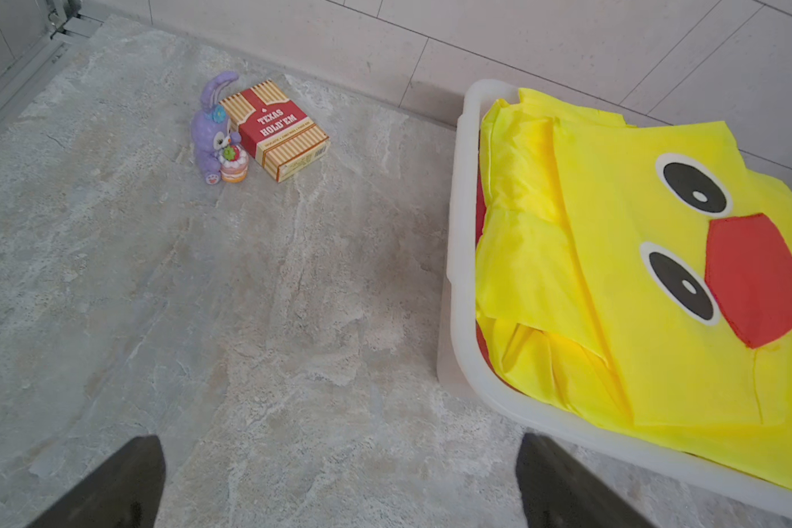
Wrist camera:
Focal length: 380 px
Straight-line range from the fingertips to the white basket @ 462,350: 118 millimeters.
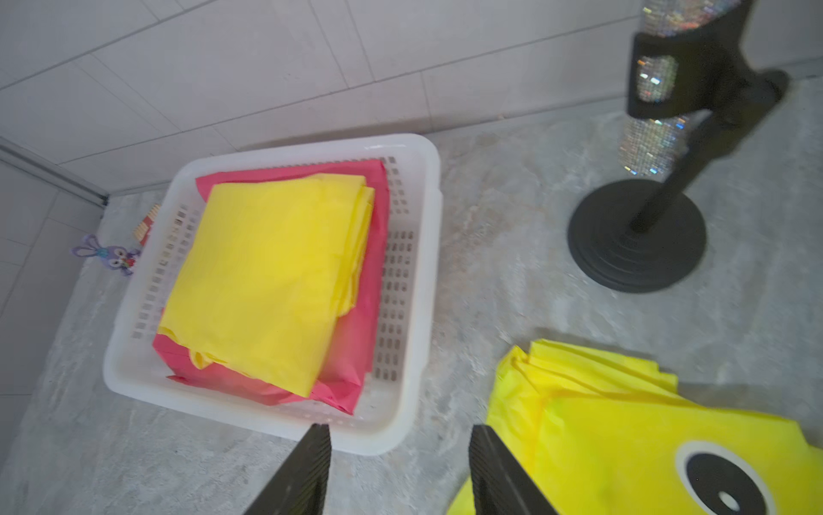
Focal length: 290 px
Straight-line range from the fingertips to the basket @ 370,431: 141 millimeters.
